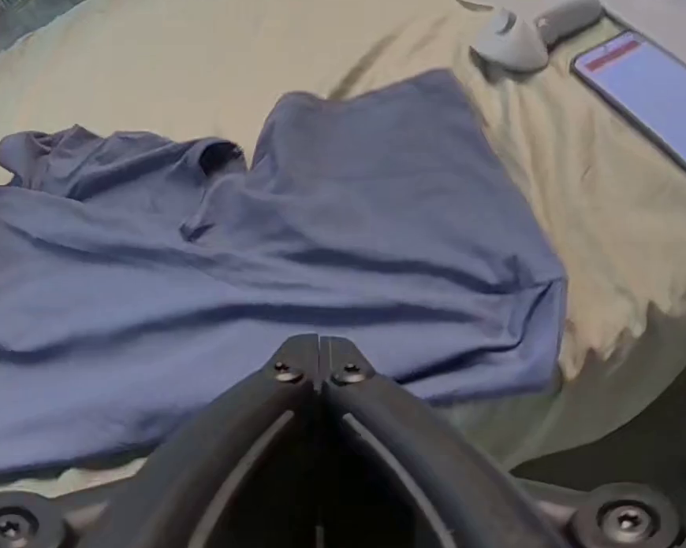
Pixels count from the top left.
As far as I can tell, pixel [107, 32] is 62.5 centimetres from the camera.
As far as I can tell, pixel [49, 212] is 36.2 centimetres from the camera.
As far as I can tell, pixel [460, 474] is 6.8 centimetres from the camera.
As far as I can tell, pixel [387, 353] is 21.8 centimetres from the camera.
As far as I can tell, pixel [356, 58] is 37.0 centimetres from the camera.
